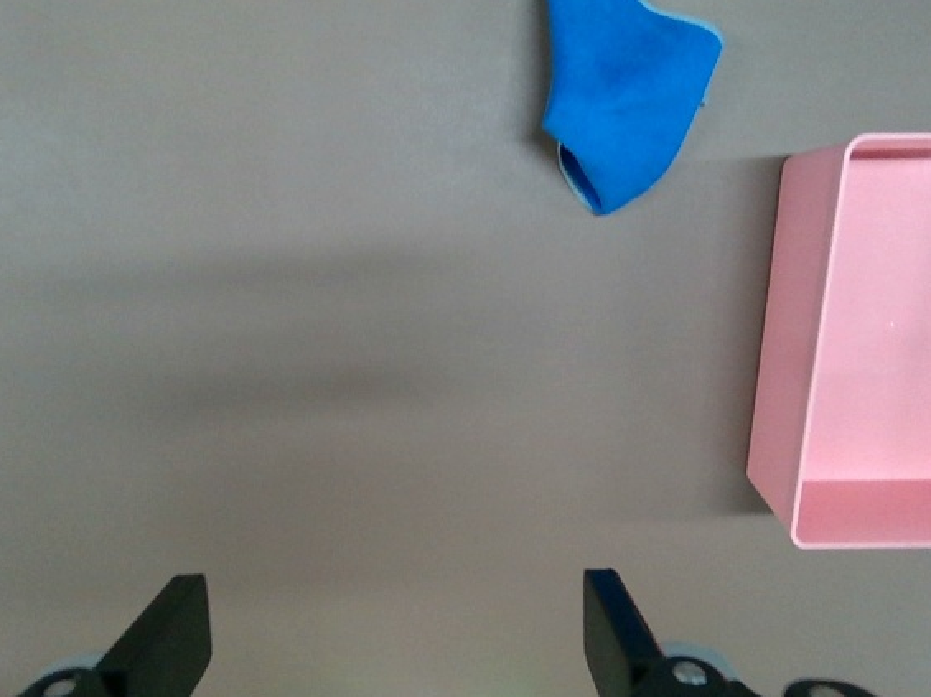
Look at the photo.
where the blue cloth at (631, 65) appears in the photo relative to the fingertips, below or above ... above
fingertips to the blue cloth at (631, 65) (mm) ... 439
